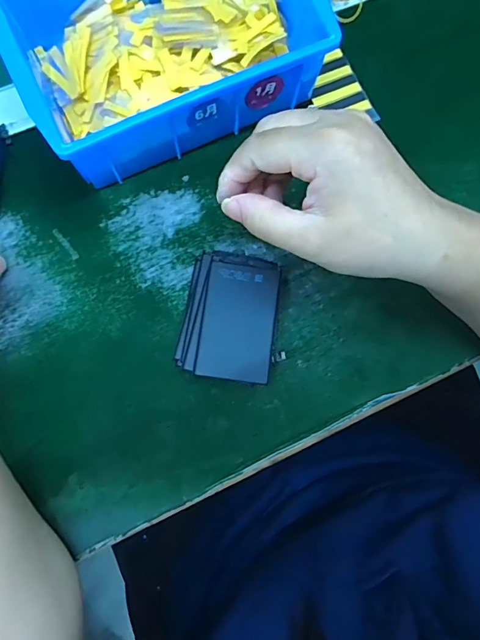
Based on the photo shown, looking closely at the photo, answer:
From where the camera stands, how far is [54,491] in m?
0.271

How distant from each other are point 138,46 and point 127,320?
7.59 inches

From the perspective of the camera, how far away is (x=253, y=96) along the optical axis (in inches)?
11.39

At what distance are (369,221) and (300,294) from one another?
0.118m

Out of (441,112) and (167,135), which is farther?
(441,112)

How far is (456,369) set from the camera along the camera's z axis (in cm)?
29.7

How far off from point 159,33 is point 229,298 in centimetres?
20.0

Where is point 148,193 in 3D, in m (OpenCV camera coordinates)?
(-0.068, -0.094, 0.314)

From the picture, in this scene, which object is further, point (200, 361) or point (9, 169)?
point (9, 169)

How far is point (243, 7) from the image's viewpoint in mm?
300

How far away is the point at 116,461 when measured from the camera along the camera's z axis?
276mm

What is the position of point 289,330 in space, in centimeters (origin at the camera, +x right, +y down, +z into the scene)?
(3.5, 0.8, 29.7)

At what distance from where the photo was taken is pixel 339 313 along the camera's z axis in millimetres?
301

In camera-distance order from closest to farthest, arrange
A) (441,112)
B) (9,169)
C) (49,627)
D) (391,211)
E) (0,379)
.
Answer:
(391,211)
(49,627)
(0,379)
(9,169)
(441,112)

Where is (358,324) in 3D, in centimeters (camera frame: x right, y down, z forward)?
(8.4, 0.3, 30.0)

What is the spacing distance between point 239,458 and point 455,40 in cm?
38.0

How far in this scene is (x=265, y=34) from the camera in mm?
303

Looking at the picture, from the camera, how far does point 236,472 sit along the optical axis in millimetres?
276

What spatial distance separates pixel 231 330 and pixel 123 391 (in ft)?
0.275

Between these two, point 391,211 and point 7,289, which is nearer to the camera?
point 391,211

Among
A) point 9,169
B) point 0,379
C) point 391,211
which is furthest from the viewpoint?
point 9,169

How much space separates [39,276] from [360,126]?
0.232m

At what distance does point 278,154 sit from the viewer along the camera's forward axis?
0.193m
